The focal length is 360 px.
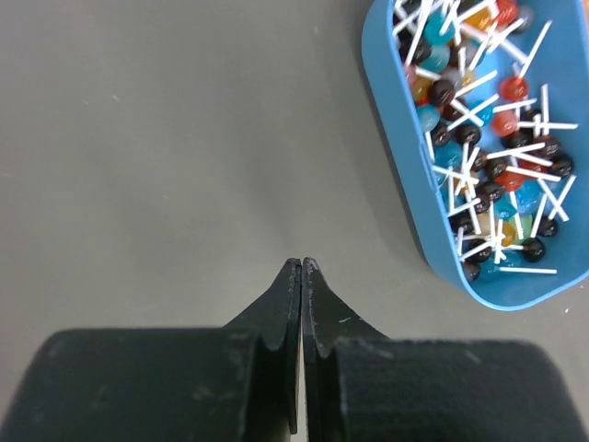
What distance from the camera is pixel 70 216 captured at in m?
0.18

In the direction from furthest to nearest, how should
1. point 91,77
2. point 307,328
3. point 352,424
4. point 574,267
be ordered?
point 574,267
point 91,77
point 307,328
point 352,424

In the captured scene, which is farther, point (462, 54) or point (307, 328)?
point (462, 54)

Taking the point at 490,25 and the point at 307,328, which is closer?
the point at 307,328

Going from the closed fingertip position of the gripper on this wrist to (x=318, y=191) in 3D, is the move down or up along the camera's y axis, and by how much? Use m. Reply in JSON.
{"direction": "up", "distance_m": 0.036}

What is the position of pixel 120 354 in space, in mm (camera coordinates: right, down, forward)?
(-17, 12, 33)

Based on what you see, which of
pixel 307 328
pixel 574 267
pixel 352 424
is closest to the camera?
pixel 352 424

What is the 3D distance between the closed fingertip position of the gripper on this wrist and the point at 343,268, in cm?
7.5

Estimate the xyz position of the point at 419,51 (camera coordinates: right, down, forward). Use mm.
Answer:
(59, -84, 175)

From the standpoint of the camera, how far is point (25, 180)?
177mm

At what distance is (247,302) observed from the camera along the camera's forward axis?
0.688 ft

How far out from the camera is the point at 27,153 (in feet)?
0.57

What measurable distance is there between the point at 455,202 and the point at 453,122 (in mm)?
45

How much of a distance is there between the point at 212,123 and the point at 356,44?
0.299 ft

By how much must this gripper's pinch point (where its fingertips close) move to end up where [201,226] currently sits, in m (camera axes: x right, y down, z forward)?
(-0.055, -0.016, 0.048)

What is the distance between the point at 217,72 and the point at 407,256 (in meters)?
0.15

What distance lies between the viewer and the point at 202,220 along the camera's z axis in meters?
0.20

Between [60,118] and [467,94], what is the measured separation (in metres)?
0.22

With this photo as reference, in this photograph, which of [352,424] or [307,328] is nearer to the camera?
[352,424]

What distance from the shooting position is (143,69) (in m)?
0.18

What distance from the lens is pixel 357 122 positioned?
0.674 feet

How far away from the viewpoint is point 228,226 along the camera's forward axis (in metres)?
0.20

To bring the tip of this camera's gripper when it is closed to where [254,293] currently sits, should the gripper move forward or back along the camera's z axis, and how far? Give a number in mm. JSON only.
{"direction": "forward", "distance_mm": 61}

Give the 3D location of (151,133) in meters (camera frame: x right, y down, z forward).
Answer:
(-0.076, -0.046, 0.185)

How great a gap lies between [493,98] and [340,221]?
0.11 meters

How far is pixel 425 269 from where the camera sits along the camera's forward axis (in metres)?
0.23

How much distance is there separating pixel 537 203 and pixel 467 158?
0.205 ft
